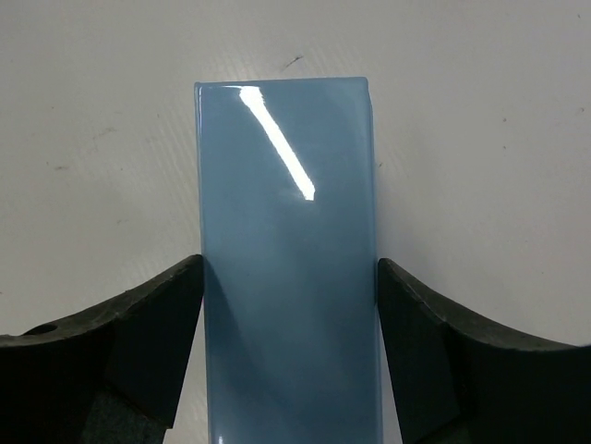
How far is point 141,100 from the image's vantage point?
215 millimetres

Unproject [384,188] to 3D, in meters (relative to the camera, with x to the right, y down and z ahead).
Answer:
(0.047, -0.018, 0.210)

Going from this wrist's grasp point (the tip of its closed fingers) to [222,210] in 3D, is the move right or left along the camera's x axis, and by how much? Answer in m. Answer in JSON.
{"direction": "left", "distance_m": 0.025}

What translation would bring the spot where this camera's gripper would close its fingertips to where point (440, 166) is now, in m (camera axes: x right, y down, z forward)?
(0.085, -0.049, 0.059)

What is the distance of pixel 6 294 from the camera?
221 mm

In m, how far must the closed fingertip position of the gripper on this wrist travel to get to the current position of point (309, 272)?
0.02

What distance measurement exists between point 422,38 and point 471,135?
2.46 inches

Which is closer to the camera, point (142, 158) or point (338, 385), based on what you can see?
point (338, 385)

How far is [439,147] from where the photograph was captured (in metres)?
0.21

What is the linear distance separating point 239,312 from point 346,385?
0.158 feet

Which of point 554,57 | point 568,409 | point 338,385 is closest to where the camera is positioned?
point 568,409

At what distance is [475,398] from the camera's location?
0.06 metres

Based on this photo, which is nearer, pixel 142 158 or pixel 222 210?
pixel 222 210

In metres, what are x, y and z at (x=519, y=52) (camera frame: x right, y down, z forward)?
(0.123, -0.095, 0.205)

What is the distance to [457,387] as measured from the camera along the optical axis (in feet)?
0.22

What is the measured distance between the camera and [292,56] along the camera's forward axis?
21.0 cm

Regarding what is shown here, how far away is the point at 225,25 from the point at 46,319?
208mm

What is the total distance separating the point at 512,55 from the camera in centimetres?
20.5

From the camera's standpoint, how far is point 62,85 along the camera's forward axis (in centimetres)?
21.7

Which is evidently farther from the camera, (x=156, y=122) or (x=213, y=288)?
(x=156, y=122)

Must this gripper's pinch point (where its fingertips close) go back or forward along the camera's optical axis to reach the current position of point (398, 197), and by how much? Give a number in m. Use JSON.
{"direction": "forward", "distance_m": 0.060}

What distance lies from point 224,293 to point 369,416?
0.232 feet

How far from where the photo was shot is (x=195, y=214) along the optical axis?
0.21 metres

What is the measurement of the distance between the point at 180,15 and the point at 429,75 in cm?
15.1

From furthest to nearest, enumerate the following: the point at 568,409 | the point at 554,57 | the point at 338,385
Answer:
the point at 554,57 > the point at 338,385 > the point at 568,409

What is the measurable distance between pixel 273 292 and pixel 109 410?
6.7 centimetres

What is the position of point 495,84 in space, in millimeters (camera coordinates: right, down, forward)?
(110, -77, 206)
